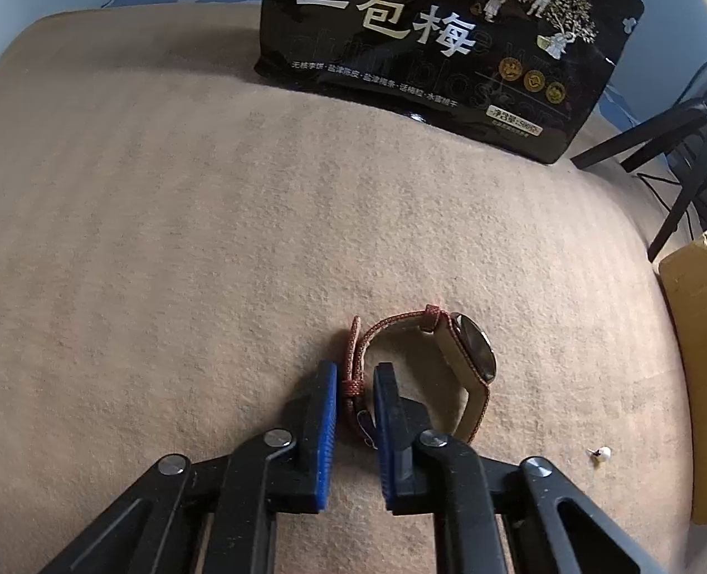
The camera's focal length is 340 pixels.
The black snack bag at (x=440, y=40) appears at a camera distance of 16.5 centimetres.
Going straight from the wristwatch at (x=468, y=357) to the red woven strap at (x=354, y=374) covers 4.2 centimetres.
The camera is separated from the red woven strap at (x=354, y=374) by 12.1 centimetres.
